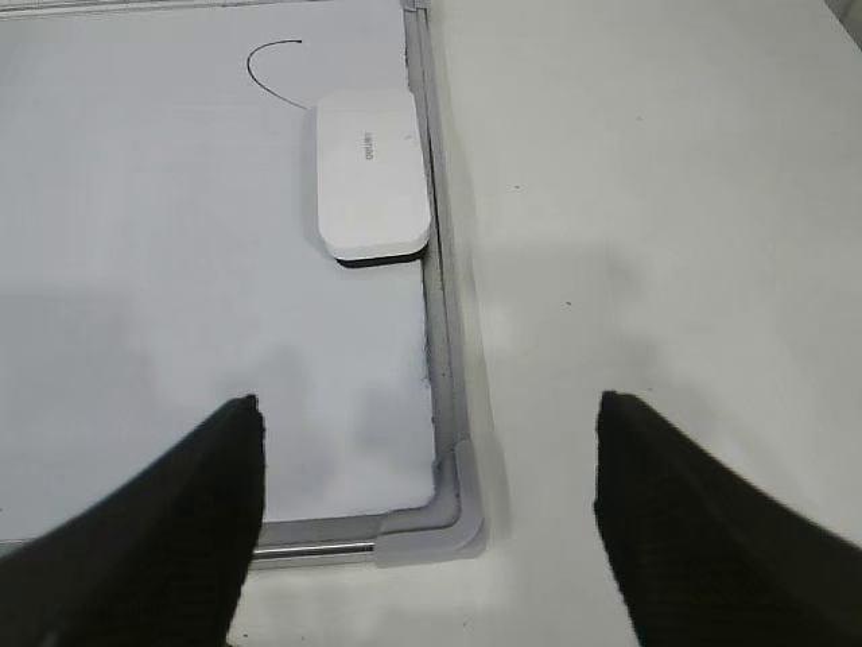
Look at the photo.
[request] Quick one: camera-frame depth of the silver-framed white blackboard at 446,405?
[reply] It's 32.5 cm away.
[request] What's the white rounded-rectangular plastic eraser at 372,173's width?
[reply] Approximately 6.4 cm.
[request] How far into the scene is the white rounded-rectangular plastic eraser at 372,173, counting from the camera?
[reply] Somewhere near 39.5 cm.
